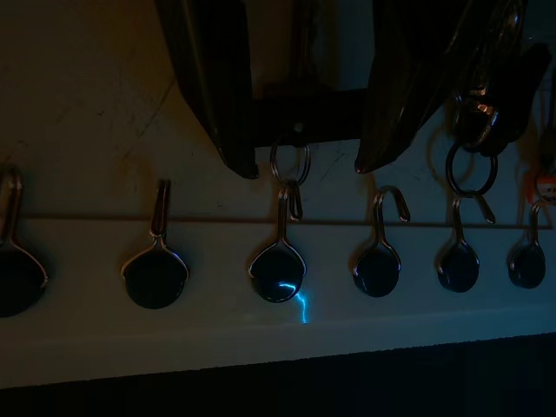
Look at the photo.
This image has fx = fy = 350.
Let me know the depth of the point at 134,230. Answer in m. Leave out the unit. 0.117
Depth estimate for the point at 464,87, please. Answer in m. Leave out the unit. 0.141
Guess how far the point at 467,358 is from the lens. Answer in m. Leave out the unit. 0.168
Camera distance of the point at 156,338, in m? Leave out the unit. 0.121
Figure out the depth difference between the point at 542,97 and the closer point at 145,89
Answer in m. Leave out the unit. 0.048
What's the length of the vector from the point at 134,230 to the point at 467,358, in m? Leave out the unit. 0.166
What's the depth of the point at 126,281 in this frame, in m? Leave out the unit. 0.114
